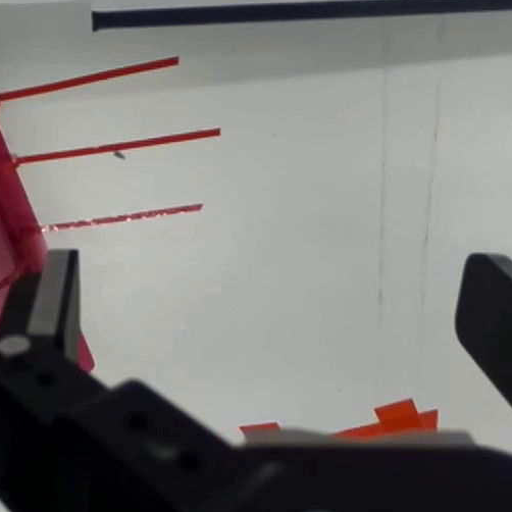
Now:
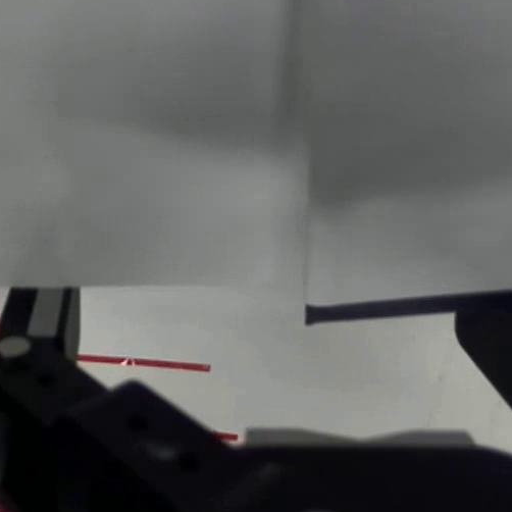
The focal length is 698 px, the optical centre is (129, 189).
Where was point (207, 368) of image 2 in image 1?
[175, 62]
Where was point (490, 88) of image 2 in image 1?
out of view
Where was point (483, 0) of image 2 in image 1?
out of view
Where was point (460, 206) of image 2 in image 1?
out of view
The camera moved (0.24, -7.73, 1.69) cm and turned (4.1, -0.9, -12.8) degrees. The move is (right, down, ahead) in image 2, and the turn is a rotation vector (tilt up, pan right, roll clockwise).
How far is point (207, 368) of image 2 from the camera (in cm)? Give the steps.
Same point in image 1: (175, 62)
Lens distortion: small
Corrected for the turn = (175, 62) rotated by (-4.1, 0.9, 12.8) degrees = (207, 127)
Shift in y = 127 - 368 = -241 px
Pixels from centre = 127 - 189 = -62 px
Depth = (focal length × move down - pixels from centre × move ahead) / shift = (698 × (-7.73) - (-62) × 1.69) / (-241) = (-5395.54 - (-104.78)) / (-241) = -5290.76 / (-241) = 22.0 cm
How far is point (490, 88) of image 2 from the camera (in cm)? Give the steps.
Same point in image 1: out of view, so can't triangulate
Depth by eye ≈ 15.3 cm
